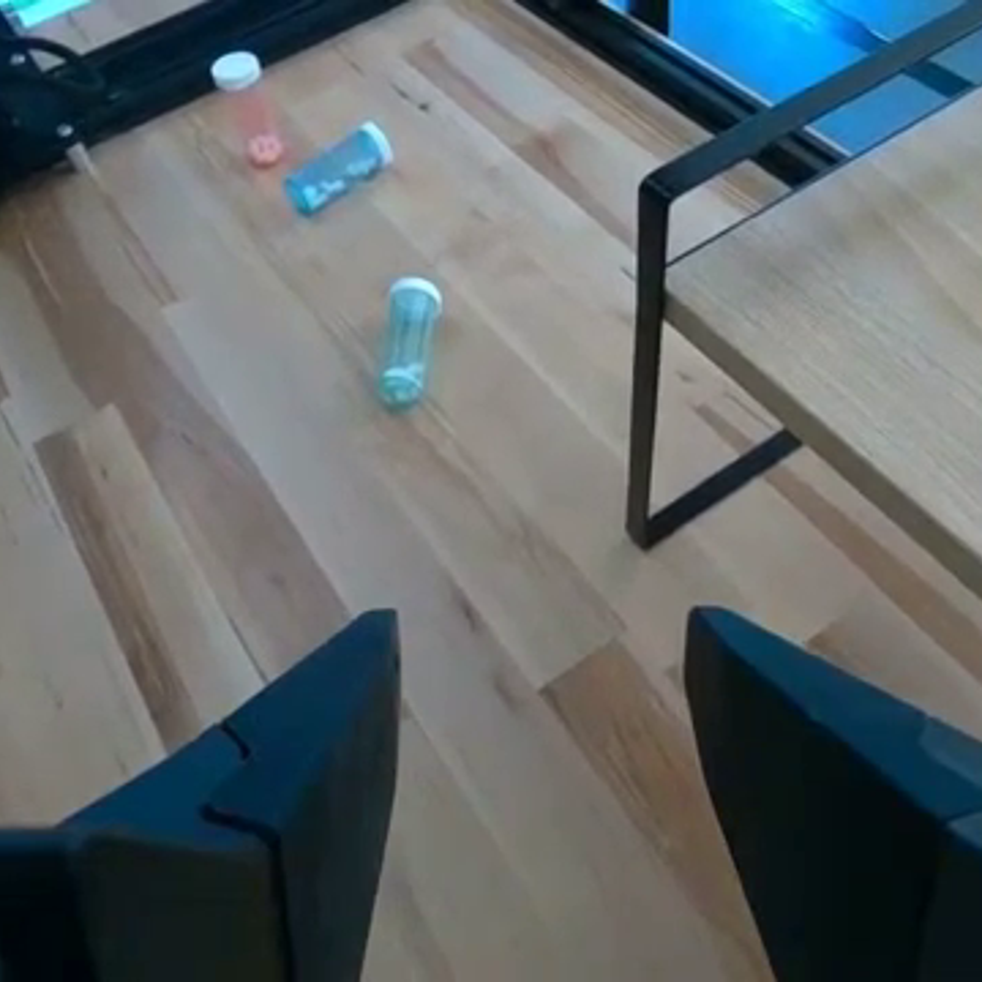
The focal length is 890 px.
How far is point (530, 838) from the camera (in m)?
0.31
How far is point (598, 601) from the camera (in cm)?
35.7
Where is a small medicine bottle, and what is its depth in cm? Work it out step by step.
Location: (241, 66)
Edges: (230, 53), (267, 164)
Span in pixels = sqrt((267 - 230)^2 + (164 - 53)^2) = 117 px
Actual span: about 6.5 cm
Depth = focal length * actual span / span in pixels = 890 * 6.5 / 117 = 49.4 cm
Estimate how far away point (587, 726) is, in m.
0.33
